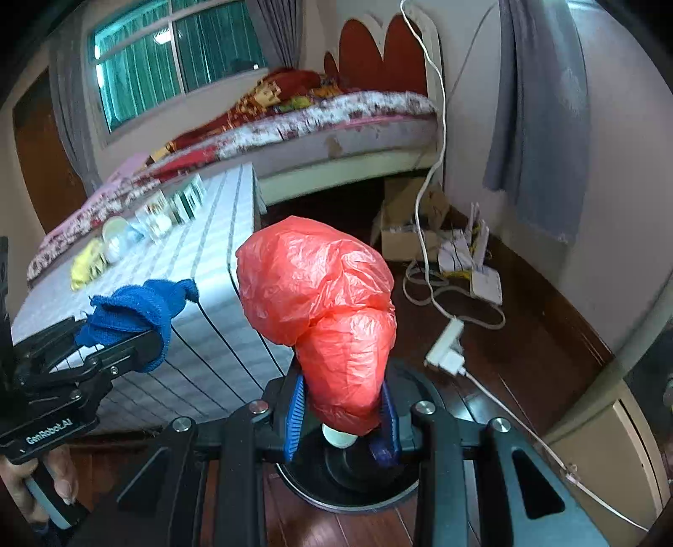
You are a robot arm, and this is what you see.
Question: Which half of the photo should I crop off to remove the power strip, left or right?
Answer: Right

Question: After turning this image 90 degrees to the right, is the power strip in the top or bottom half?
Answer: Bottom

